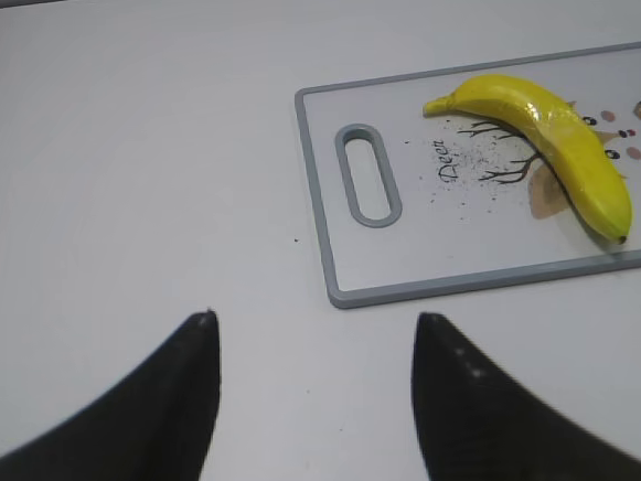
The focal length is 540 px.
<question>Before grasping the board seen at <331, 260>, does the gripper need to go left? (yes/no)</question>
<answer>no</answer>
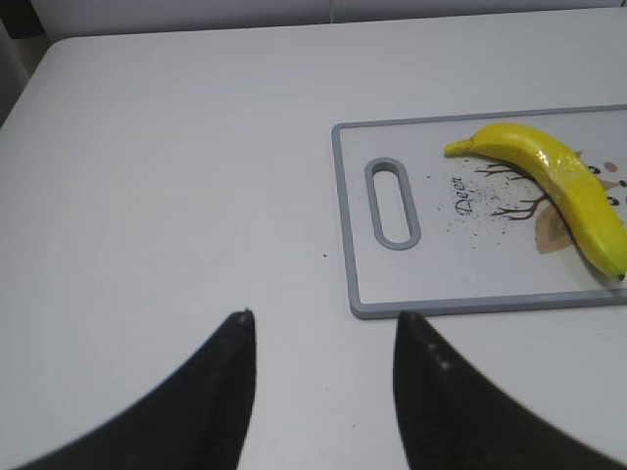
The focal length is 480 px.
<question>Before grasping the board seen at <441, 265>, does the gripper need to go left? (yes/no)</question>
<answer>no</answer>
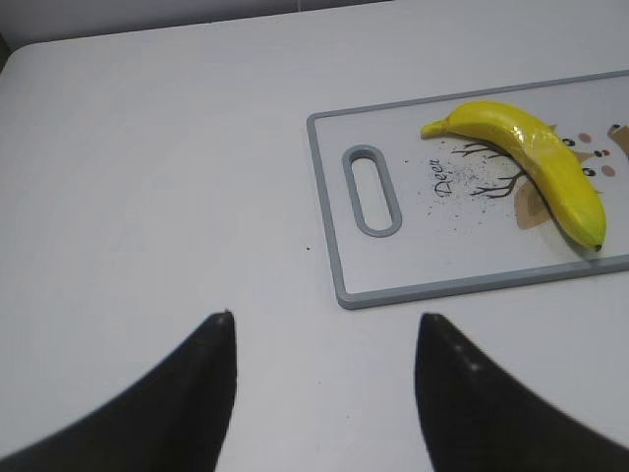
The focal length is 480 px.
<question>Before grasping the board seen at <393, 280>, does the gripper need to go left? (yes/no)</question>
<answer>no</answer>
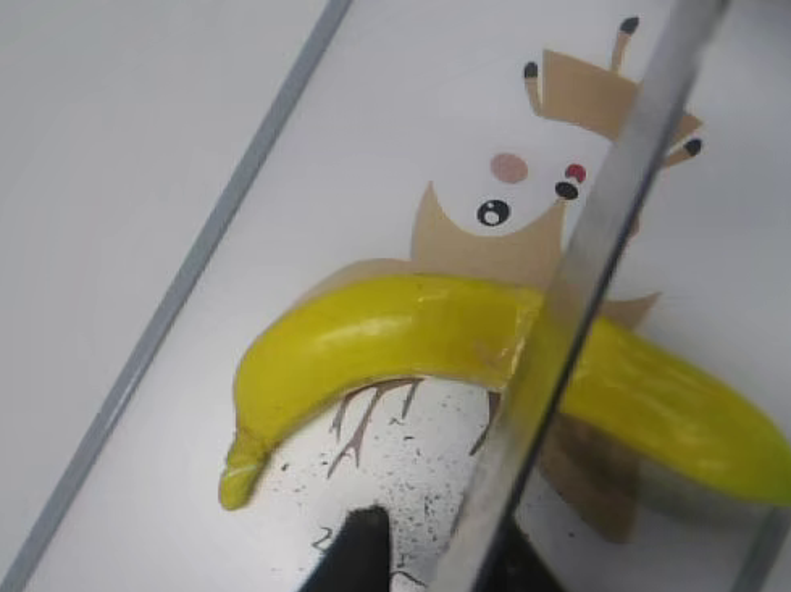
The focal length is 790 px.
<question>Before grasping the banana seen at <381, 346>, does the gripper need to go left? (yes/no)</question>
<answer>yes</answer>
